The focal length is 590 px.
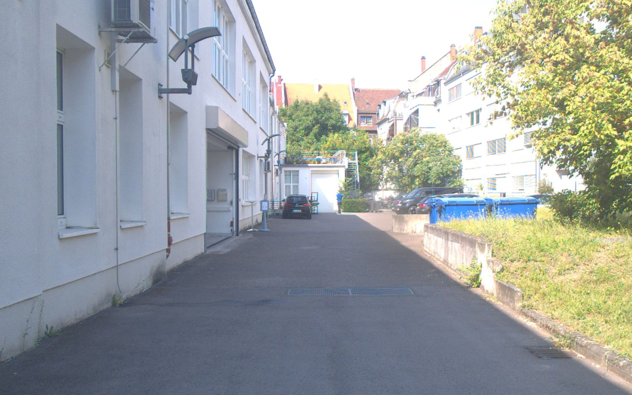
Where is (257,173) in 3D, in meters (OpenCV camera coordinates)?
(-2.85, -1.13, 28.89)

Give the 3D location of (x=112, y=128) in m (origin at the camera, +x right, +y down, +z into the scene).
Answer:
(-2.88, -0.93, 8.39)

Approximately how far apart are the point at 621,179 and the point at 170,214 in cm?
933

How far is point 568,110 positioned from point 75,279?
28.1 feet

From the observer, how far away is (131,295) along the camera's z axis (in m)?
9.08

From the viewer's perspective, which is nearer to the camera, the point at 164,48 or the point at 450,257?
the point at 164,48

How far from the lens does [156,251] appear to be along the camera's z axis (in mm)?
10522

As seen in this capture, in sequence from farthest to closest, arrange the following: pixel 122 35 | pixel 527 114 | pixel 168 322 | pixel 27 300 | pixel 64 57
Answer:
pixel 527 114 → pixel 122 35 → pixel 64 57 → pixel 168 322 → pixel 27 300

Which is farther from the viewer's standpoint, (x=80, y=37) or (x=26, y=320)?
(x=80, y=37)

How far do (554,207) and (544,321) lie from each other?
241 inches

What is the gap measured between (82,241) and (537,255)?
6.55 metres

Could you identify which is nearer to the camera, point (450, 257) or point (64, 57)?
point (64, 57)

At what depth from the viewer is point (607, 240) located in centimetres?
927

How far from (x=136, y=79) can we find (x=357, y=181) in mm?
52762

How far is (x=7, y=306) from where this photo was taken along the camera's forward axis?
209 inches

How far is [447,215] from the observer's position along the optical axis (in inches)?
609

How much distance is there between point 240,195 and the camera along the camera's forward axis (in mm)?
22763

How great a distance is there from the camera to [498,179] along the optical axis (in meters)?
49.4

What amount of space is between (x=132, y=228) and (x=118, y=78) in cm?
222

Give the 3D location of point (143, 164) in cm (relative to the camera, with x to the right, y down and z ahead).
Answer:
(-284, -52, 978)

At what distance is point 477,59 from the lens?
10890 mm

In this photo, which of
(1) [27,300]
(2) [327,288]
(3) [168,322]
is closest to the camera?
(1) [27,300]

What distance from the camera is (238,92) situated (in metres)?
22.0
